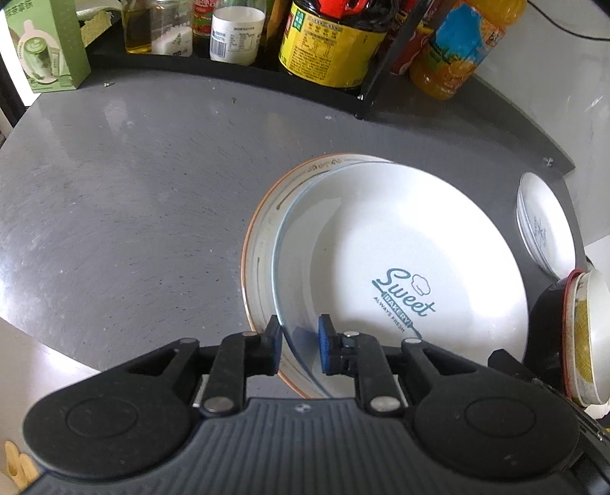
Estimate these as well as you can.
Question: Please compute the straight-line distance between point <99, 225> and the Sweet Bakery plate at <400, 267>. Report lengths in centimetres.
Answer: 24.4 centimetres

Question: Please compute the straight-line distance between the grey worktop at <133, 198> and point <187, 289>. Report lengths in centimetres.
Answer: 9.2 centimetres

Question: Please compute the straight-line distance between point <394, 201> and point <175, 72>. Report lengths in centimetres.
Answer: 28.3 centimetres

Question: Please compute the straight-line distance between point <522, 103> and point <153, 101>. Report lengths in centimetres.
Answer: 63.1 centimetres

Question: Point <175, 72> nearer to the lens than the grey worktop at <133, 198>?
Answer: No

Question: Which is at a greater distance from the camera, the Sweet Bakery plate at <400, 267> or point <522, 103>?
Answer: Point <522, 103>

